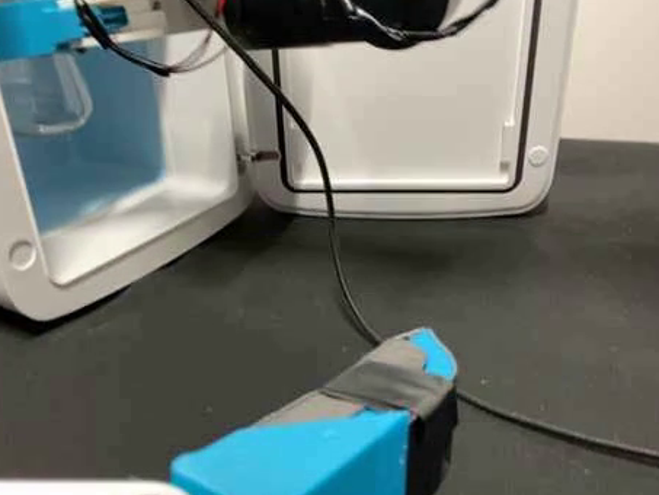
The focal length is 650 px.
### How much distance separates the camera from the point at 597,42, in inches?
27.9 inches

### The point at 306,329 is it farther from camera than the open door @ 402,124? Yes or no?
no

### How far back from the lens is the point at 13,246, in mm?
407 millimeters

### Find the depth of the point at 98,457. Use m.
0.316 meters

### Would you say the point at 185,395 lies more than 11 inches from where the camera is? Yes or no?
yes

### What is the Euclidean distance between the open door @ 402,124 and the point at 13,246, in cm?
31.4 centimeters

